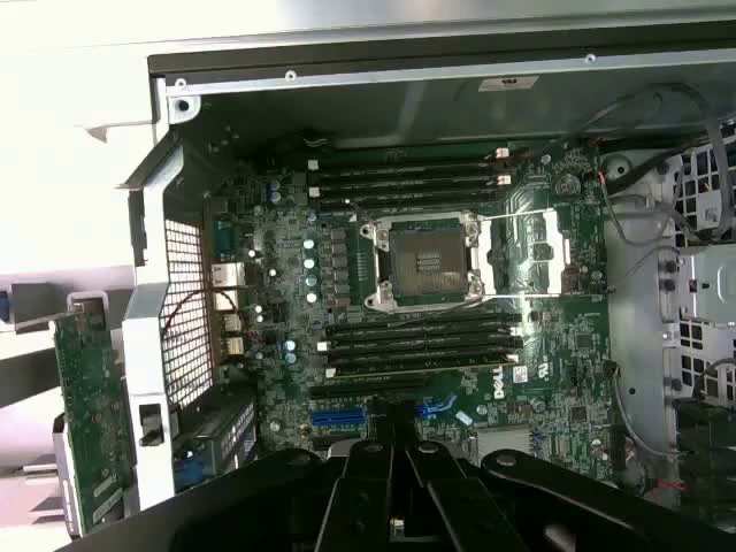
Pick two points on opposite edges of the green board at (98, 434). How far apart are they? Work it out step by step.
True size ≈ 14.2 cm
Endpoints: (82, 314), (109, 510)
Apparent size = √((109 − 82)² + (510 − 314)²) = 198 px
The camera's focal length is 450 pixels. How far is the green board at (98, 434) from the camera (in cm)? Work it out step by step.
Depth = focal length × true size / apparent size = 450 × 14.2 / 198 = 32.3 cm
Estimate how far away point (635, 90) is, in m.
0.26
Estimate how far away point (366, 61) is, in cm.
20.9
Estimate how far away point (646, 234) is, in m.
0.37
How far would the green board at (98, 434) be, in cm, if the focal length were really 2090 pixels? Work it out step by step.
Depth = focal length × true size / apparent size = 2090 × 14.2 / 198 = 149.9 cm
